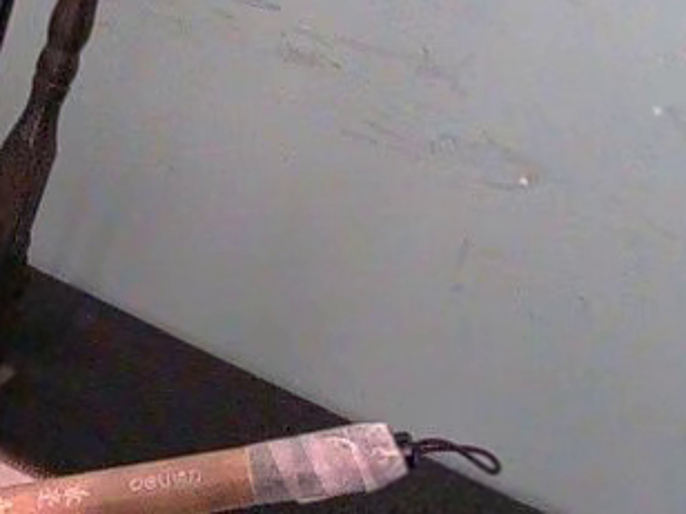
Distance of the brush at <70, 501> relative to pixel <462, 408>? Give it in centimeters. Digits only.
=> 31.0
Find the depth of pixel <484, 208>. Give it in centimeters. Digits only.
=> 43.6
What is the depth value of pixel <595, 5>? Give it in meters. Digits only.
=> 0.400
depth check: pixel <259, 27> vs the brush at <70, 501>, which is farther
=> pixel <259, 27>
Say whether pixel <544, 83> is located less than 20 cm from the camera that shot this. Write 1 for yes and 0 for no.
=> 0
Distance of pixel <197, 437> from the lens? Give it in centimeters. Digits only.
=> 40.3
